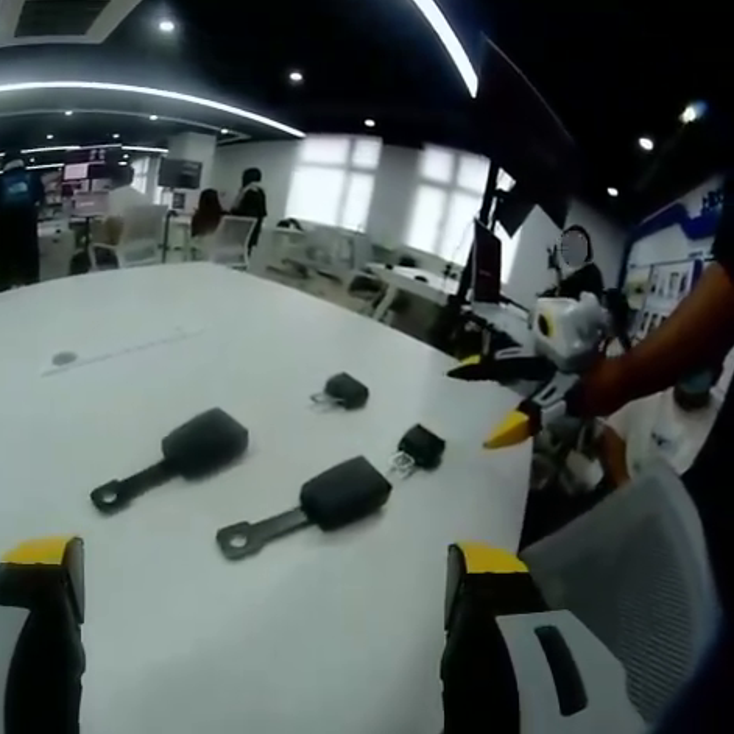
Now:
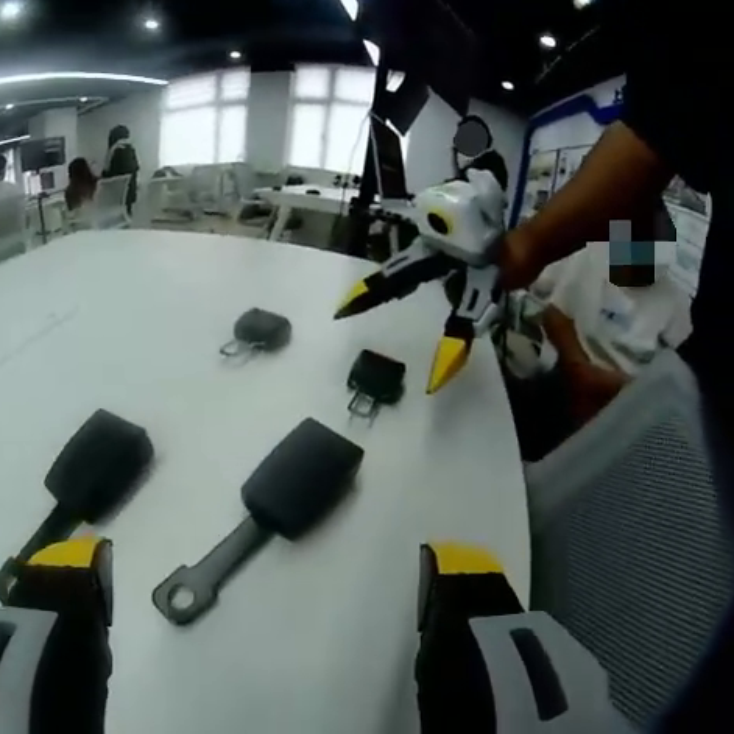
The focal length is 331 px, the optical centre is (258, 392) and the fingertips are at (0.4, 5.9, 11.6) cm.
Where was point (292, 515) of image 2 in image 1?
[330, 514]
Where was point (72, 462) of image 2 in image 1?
[188, 434]
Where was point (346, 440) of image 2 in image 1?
[383, 478]
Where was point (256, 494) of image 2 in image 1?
[310, 493]
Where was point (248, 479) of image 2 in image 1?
[308, 481]
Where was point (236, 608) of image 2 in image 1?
[272, 560]
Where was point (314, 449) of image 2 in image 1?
[358, 476]
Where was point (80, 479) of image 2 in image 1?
[191, 446]
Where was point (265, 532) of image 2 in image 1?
[308, 520]
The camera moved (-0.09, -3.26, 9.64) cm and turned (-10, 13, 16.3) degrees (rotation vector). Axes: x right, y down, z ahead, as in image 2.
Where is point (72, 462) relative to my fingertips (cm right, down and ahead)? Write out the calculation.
Same point in image 1: (188, 434)
Lens distortion: too large to triangulate
Depth ≈ 19.7 cm
Right of the camera ≈ -12.6 cm
Down from the camera ≈ 4.7 cm
Offset = (right, down, depth) - fingertips = (-12.6, 4.7, 19.7) - (0.4, 5.9, 11.6) = (-13.0, -1.2, 8.1) cm
Between the fingers? no
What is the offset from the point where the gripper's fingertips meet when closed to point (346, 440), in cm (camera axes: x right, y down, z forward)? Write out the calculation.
Same point in image 1: (383, 478)
Lens distortion: small
With the camera's turn undone = (383, 478) rotated by (10, -13, -16.3) degrees = (311, 391)
Disparity in y = 391 - 440 = -49 px
Pixels from centre = 391 - 392 = -1 px
Depth = (focal length · move down - pixels from centre · move ahead) / disparity = (331 · (-3.26) - (-1) · 9.64) / (-49) = (-1079.06 - (-9.64)) / (-49) = -1069.42 / (-49) = 21.8 cm
Right of the camera ≈ 6.0 cm
Down from the camera ≈ 3.3 cm
Offset = (right, down, depth) - fingertips = (6.0, 3.3, 21.8) - (0.4, 5.9, 11.6) = (5.6, -2.6, 10.2) cm
Between the fingers? no
